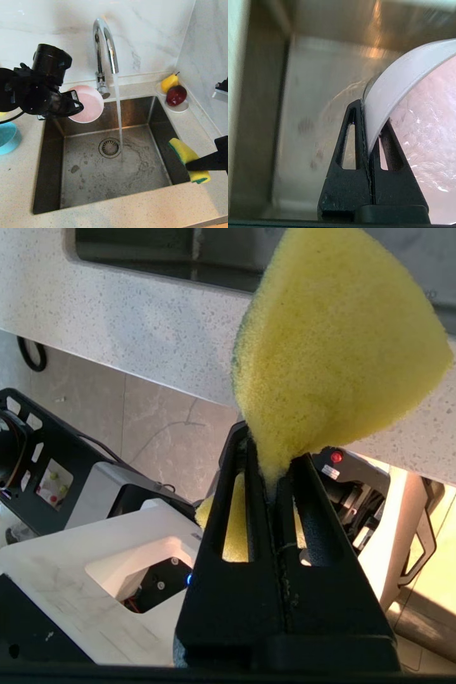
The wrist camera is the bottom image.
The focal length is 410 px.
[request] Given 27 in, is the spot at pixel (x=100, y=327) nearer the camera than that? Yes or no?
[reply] yes
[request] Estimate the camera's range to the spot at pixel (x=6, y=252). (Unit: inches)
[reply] 18.8 in
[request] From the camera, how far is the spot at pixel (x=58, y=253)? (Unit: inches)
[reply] 17.1 in
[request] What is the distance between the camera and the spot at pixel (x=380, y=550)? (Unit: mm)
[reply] 1004 mm
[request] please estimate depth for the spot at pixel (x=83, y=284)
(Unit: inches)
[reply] 16.9 in
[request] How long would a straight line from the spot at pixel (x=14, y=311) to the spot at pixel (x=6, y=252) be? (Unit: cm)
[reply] 6.6 cm
